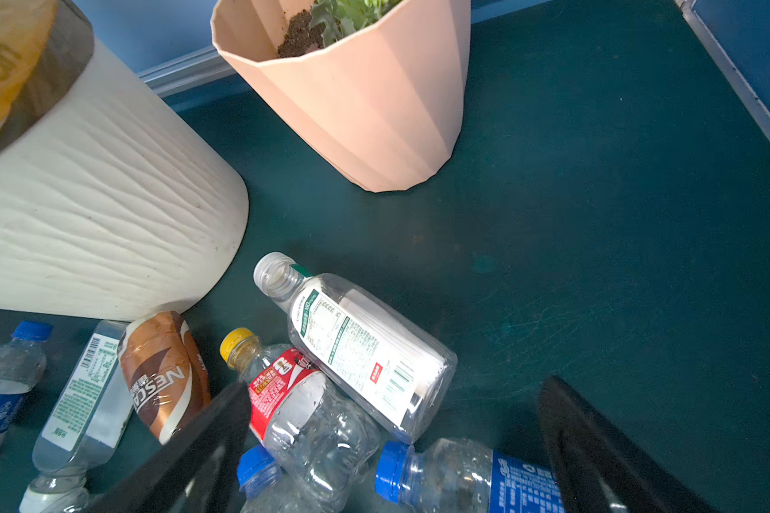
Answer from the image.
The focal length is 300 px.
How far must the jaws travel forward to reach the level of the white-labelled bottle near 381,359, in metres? Approximately 0.083 m.
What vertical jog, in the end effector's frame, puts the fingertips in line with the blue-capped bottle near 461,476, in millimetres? 120 mm down.
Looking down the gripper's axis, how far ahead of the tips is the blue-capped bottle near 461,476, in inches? Approximately 1.4 in.
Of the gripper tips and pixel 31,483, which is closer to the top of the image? The gripper tips.
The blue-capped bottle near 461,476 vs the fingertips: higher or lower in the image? Lower.
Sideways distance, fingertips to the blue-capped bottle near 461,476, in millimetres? 47 mm to the right.
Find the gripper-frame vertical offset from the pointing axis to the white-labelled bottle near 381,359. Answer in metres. 0.082 m down.
